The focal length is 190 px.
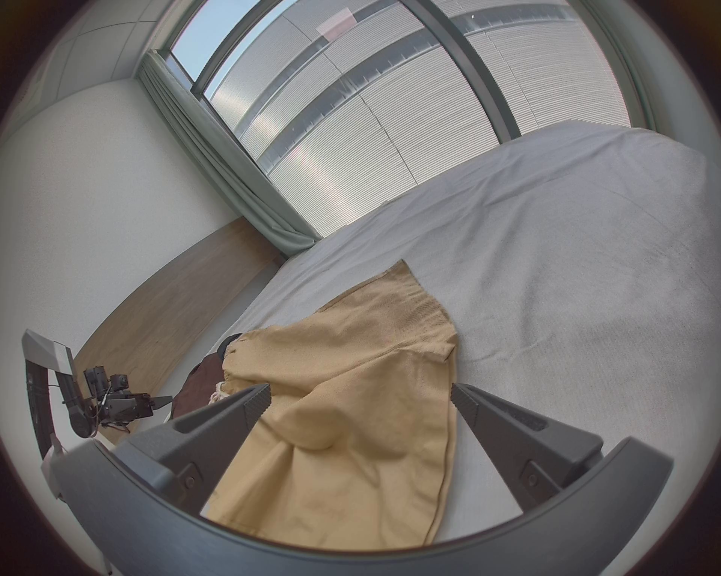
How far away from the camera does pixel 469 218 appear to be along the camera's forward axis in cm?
32.6

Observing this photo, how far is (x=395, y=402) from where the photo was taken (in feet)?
0.42

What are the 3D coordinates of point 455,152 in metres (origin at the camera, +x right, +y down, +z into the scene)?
(0.517, -0.735, 0.847)

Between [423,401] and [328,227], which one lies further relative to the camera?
[328,227]

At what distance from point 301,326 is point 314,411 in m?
0.20

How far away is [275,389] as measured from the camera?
228mm

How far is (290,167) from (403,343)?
1296 millimetres

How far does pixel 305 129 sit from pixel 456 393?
1346 mm

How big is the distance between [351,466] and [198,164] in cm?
175.8

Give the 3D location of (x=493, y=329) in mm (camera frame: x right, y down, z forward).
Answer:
(121, 37, 151)

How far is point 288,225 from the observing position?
119.5cm

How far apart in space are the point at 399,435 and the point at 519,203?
383 mm

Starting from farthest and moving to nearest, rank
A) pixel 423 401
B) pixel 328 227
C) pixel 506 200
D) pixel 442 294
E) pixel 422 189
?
1. pixel 328 227
2. pixel 422 189
3. pixel 506 200
4. pixel 442 294
5. pixel 423 401

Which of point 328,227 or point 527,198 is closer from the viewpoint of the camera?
point 527,198

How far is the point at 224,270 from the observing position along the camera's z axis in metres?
1.00

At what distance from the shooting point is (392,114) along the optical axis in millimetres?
795

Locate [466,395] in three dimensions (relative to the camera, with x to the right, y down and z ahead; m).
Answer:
(0.047, 0.047, 0.072)

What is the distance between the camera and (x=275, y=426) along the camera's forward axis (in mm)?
166

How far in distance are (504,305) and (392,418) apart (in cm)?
14.4

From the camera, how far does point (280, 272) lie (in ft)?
3.73

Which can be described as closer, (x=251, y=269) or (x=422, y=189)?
(x=422, y=189)

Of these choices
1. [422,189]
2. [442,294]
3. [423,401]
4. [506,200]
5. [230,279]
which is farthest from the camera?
[230,279]

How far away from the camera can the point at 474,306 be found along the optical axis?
18.4 cm
